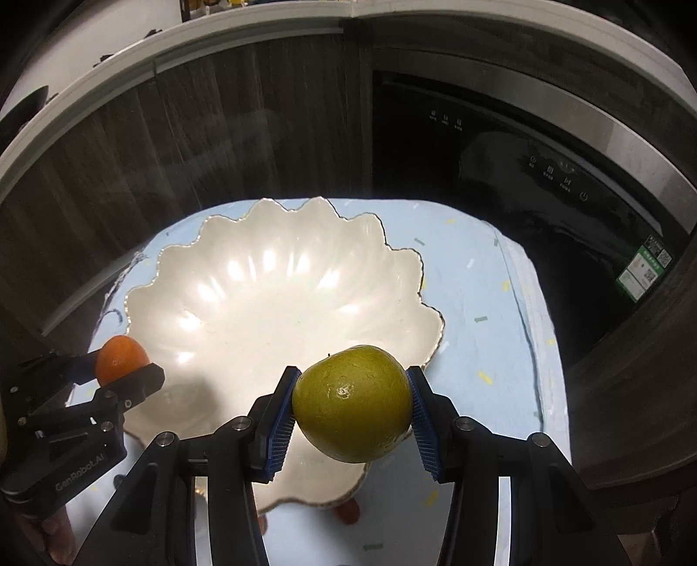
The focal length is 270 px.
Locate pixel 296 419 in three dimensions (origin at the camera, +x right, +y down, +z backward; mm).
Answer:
(-21, 45, -94)

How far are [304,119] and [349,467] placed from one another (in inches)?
22.78

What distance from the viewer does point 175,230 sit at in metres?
0.359

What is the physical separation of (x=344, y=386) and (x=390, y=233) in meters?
0.268

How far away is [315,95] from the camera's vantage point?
42.3cm

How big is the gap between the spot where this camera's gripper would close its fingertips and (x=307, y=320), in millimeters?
131

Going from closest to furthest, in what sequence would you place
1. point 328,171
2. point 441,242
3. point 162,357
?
point 162,357
point 441,242
point 328,171

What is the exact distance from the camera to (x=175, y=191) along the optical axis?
0.411 metres

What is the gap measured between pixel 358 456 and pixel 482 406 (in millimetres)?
154

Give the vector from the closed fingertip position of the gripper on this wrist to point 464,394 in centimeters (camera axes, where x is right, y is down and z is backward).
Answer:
(9.5, 4.4, -7.4)

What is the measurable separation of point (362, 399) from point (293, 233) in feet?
0.727

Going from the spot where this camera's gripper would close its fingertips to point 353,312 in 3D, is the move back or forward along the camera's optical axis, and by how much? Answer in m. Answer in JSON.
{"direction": "forward", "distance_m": 0.118}

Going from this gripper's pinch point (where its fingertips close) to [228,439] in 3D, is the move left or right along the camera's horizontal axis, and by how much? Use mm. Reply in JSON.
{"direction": "left", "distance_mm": 38}

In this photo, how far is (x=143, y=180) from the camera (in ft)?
1.146

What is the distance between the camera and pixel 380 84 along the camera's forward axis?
0.402 m

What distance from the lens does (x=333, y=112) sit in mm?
474

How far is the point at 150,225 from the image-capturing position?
42.0 cm

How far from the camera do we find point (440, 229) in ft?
1.047

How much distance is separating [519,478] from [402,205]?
356 mm

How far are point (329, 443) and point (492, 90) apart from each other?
41.8 cm

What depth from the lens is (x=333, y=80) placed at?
0.414m

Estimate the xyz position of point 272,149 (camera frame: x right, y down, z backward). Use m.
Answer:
(-0.163, -0.311, -0.470)

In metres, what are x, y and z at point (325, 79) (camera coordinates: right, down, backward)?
(-0.054, -0.447, -0.405)

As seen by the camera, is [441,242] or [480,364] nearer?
[480,364]

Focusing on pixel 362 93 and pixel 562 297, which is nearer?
pixel 562 297

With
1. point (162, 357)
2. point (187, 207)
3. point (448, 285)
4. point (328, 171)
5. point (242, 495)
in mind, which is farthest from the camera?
point (328, 171)

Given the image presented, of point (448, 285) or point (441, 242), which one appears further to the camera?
point (441, 242)
